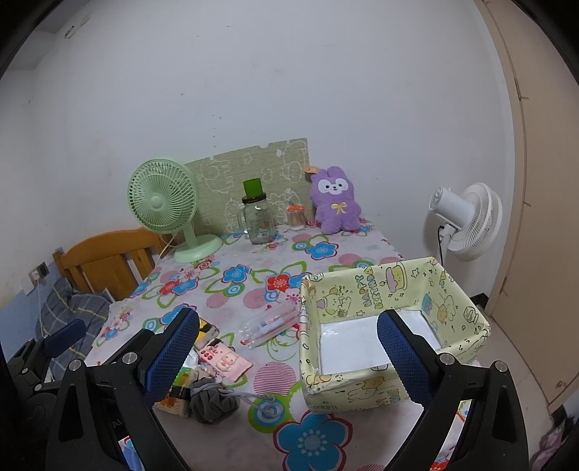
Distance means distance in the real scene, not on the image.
Query: how far is it the spot at pixel x=217, y=132 to the spot at pixel x=128, y=113
Result: 40.6 cm.
Query: depth of the spot at pixel x=118, y=210 relative to the spot at pixel x=306, y=261, how much more
Result: 21.1 cm.
Query: how far past the spot at pixel x=227, y=432 is the spot at pixel x=357, y=159, depth-wise
Result: 49.5 cm.
Query: Along the viewing direction, how far away is the spot at pixel x=217, y=132?
Result: 64.2 cm.
Query: What depth would a depth sensor at the camera report for the spot at pixel x=128, y=113?
Result: 57.1 cm.
Query: Give the depth of the spot at pixel x=316, y=96 relative to the camera.
Result: 59.5 cm.
